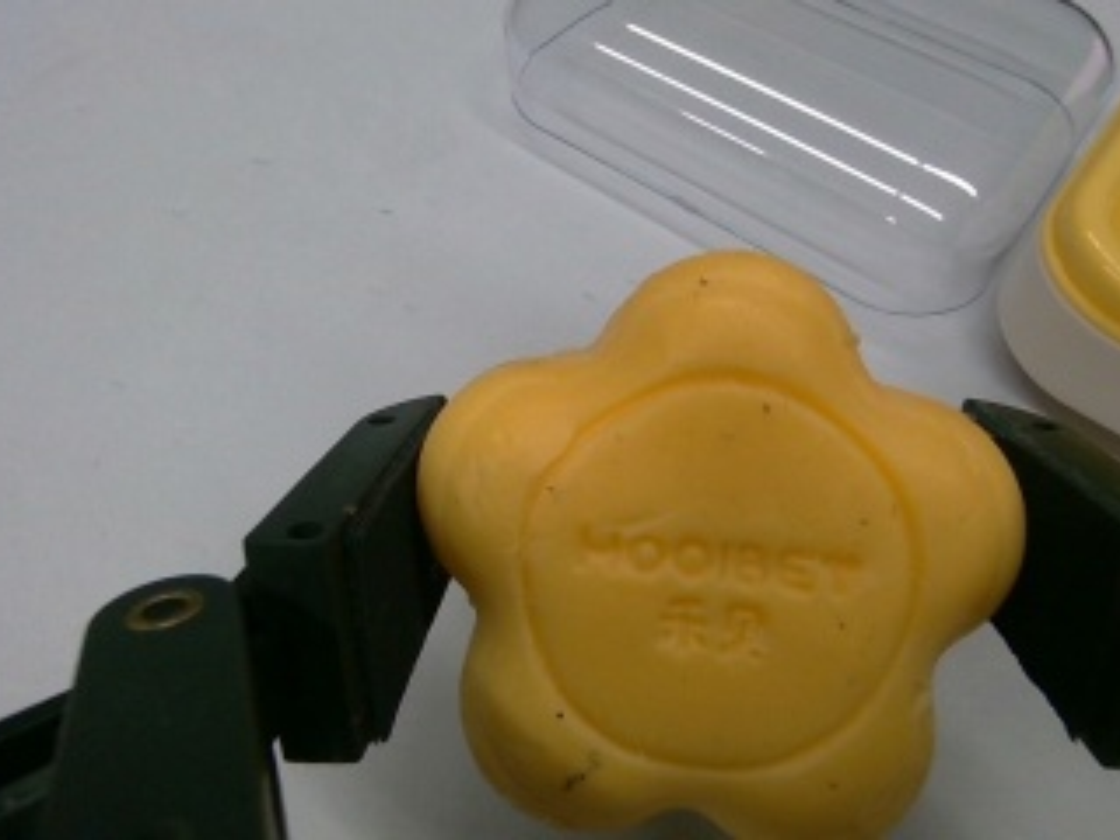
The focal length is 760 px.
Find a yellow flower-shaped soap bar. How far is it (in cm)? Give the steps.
Location: (726, 519)
Edges: (429, 529), (1016, 557)
Size in pixels = √((1016 − 429)² + (557 − 529)²) = 588 px
Actual size ≈ 5.5 cm
Depth = focal length × actual size ÷ size in pixels = 760 × 5.5 ÷ 588 = 7.1 cm
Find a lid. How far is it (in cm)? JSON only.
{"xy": [841, 131], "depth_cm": 18.9}
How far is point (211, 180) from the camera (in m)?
0.177
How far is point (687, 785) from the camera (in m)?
0.068
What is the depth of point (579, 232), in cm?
17.0
